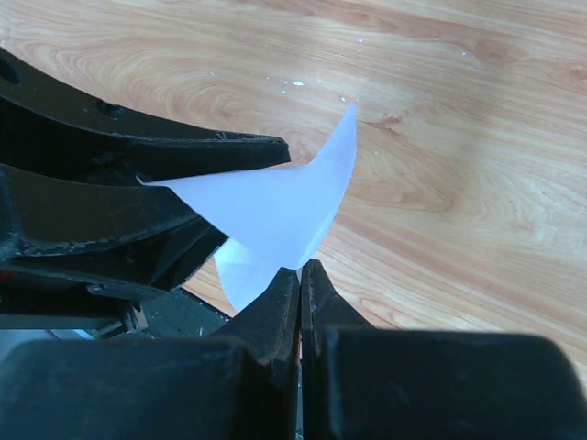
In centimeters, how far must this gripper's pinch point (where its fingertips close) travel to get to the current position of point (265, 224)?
1.9

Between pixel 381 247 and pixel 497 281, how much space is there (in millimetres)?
79

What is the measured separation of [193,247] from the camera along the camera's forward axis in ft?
0.578

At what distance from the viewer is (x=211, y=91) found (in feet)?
1.085

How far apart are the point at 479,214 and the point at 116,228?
0.218 m

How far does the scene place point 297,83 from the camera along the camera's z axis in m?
0.293

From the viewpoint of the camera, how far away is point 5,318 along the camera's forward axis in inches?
4.35

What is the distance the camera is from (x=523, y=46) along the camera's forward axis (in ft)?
0.734

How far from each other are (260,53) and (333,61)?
0.201 ft

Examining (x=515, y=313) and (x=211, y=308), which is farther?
(x=211, y=308)

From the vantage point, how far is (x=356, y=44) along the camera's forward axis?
269mm

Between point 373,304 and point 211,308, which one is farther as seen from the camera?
point 211,308

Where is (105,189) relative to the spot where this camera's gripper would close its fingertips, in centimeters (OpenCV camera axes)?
(-5.3, -2.6, -3.2)

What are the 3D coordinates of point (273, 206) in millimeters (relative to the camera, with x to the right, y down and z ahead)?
(-7, -5, 146)

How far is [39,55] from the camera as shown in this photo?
1.403 feet

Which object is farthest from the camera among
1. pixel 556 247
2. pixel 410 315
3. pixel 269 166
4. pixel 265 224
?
pixel 410 315

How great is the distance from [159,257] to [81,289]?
0.096ft

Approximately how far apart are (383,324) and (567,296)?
0.120m

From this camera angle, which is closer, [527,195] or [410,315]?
[527,195]

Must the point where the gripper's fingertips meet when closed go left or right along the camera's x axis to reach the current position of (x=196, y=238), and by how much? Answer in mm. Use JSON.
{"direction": "left", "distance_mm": 36}

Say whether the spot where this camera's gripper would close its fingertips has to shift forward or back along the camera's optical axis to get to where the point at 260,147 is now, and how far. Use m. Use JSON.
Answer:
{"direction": "forward", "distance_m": 0.022}

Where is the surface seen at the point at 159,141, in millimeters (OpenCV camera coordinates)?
(-48, -28, 140)

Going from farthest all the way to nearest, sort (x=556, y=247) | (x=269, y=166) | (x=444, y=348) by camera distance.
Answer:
(x=556, y=247) > (x=269, y=166) > (x=444, y=348)

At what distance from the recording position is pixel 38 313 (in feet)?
0.391

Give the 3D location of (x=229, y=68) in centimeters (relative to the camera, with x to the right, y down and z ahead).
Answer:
(-5.1, -12.3, 31.9)

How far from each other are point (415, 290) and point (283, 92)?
0.176 meters

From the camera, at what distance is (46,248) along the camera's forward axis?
0.301 ft
